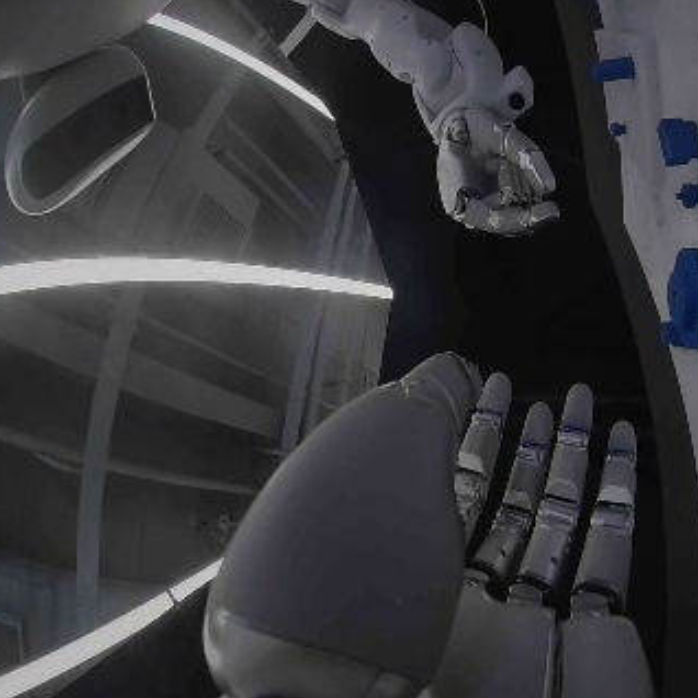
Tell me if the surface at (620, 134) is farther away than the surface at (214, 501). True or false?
False
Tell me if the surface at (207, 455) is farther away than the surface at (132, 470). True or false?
True
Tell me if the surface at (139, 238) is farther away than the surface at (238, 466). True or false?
False
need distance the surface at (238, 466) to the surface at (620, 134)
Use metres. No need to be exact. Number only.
2.5
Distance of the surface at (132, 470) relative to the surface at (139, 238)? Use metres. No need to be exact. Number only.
1.2
